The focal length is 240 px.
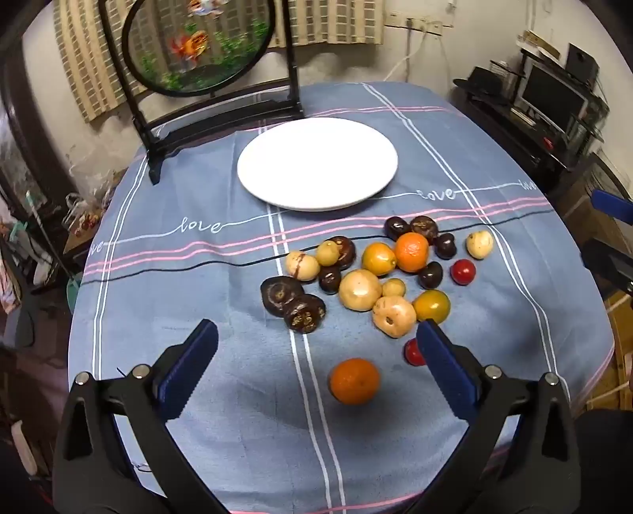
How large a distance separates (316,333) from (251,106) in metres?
0.465

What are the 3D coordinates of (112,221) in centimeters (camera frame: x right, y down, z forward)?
(-39.9, -5.7, 34.9)

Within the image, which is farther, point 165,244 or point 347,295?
point 165,244

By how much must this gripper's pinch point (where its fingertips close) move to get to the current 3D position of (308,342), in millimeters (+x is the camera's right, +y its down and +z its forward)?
(-7, 61, 111)

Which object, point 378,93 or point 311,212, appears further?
point 378,93

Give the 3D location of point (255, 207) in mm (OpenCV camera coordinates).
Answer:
(-90, -65, 351)

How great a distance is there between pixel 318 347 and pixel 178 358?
0.183 m

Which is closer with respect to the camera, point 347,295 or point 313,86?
point 347,295

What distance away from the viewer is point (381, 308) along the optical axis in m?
0.227

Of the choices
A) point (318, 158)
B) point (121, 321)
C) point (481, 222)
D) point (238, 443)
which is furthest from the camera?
point (318, 158)

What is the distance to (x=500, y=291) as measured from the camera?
24.7 centimetres

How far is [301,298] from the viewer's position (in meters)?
0.240

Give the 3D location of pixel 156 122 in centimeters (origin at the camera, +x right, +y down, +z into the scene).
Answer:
(-33.9, -27.3, 38.3)

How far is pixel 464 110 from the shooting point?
98.8 centimetres

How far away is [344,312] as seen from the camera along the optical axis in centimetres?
25.9

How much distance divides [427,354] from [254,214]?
0.990 ft

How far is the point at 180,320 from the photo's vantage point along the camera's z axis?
0.253 m

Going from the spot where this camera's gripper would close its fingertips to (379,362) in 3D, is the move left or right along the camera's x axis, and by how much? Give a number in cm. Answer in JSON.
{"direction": "right", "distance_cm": 6.5}

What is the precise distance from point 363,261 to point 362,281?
31mm

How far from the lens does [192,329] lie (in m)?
0.247

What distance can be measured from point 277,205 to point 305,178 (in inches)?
3.55

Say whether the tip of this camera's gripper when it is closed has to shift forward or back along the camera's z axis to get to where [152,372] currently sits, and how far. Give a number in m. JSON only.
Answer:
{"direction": "back", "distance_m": 0.068}

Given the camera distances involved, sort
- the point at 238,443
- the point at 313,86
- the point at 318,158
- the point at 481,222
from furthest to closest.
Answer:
the point at 313,86
the point at 318,158
the point at 481,222
the point at 238,443

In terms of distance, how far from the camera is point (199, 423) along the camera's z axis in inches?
7.35

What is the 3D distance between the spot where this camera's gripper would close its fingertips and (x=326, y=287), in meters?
0.130

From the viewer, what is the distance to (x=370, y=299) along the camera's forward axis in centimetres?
24.0

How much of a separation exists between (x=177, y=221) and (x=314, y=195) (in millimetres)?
223
